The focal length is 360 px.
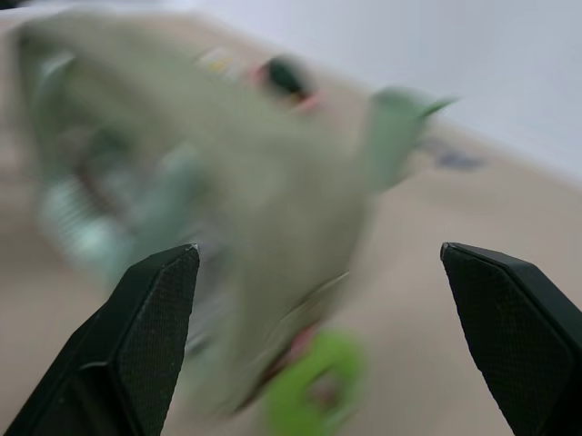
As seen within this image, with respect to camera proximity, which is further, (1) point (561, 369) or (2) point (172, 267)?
(2) point (172, 267)

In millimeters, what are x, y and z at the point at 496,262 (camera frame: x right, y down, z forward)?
(47, 10, 79)

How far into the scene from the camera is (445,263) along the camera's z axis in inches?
4.05

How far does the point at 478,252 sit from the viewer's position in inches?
3.55

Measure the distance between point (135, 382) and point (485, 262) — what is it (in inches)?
3.03

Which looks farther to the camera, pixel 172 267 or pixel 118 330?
pixel 172 267

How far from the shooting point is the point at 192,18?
31.49 inches

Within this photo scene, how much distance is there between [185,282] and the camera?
0.302 ft

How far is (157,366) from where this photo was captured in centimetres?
7.2

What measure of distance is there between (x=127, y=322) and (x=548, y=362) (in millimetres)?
74

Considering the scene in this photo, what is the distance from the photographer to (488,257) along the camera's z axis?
0.08m

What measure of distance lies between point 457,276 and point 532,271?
0.02m

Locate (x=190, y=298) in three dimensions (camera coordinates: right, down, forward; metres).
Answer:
(-0.026, 0.022, 0.096)

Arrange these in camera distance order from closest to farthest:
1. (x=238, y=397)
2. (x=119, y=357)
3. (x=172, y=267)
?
(x=119, y=357)
(x=172, y=267)
(x=238, y=397)

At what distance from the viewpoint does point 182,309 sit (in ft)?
0.29

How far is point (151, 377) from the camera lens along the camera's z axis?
6.8cm

